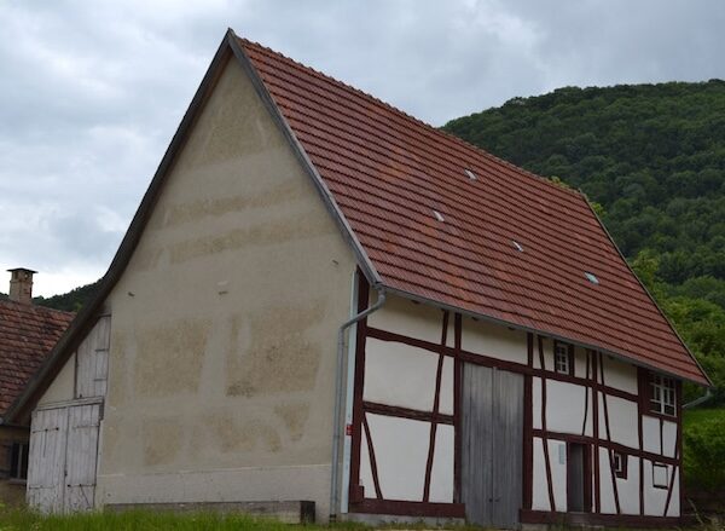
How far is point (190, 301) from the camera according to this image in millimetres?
22016

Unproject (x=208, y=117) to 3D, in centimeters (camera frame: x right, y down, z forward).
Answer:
(-283, -271, 2256)

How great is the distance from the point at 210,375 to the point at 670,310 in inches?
878

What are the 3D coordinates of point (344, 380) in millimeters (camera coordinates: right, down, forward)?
(-270, 1769, 18938)

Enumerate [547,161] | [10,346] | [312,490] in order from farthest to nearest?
1. [547,161]
2. [10,346]
3. [312,490]

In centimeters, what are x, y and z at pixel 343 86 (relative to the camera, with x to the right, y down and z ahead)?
(-37, -351, 2411)

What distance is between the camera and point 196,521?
49.2ft

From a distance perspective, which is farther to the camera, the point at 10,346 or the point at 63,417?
the point at 10,346

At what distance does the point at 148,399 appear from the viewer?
2233 centimetres

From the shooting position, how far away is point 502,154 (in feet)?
218

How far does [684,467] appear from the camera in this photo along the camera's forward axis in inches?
1182

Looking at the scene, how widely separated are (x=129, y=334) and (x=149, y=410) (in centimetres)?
174

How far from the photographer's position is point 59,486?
2444cm

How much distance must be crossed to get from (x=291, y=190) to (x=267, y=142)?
1.17 metres

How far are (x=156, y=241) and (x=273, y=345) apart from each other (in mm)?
4194

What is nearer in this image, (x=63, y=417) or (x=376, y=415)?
(x=376, y=415)

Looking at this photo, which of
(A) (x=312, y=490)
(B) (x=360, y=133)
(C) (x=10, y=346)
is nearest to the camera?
(A) (x=312, y=490)

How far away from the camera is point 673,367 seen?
2661 centimetres

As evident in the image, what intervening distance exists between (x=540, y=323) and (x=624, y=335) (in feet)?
12.7

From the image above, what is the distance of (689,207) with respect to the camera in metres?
62.7

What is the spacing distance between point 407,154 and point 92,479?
8718 mm

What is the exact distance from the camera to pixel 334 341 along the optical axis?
760 inches

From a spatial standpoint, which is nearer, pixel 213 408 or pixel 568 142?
pixel 213 408
